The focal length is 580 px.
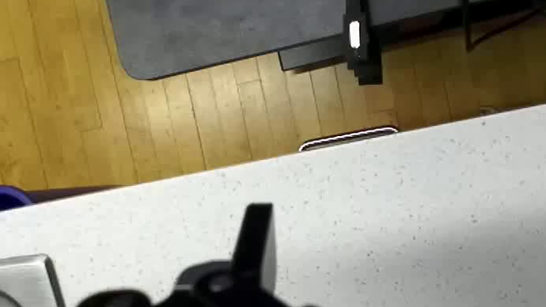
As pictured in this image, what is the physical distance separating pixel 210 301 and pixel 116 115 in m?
1.34

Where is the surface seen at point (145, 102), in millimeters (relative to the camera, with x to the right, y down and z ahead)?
(-295, -119, 1382)

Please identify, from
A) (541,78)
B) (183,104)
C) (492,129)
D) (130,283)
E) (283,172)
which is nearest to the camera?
(492,129)

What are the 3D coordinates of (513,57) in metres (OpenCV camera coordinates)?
(0.520, -0.208, 1.209)

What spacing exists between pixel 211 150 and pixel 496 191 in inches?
38.51

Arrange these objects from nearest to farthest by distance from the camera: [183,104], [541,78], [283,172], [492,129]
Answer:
[492,129], [283,172], [541,78], [183,104]

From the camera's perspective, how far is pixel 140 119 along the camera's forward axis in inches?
54.65

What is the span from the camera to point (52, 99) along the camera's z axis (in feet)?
4.70

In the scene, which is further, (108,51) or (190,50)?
(108,51)

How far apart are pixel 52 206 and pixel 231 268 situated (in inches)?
17.05

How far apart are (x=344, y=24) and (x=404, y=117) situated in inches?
35.07

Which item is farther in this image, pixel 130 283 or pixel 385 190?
pixel 130 283

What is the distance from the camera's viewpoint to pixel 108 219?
504 mm

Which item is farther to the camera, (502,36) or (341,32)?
(502,36)

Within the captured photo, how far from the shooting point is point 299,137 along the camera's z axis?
51.76 inches

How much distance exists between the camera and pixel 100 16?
4.574 ft

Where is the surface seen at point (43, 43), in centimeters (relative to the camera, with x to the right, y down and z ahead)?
(-54.2, -26.1, 142.7)

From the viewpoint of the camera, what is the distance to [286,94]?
131.5 cm

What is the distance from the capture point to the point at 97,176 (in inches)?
55.94

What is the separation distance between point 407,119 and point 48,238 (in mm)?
906

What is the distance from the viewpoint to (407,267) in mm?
452

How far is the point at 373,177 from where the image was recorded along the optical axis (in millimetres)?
452

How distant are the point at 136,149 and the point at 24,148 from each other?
28.4 cm
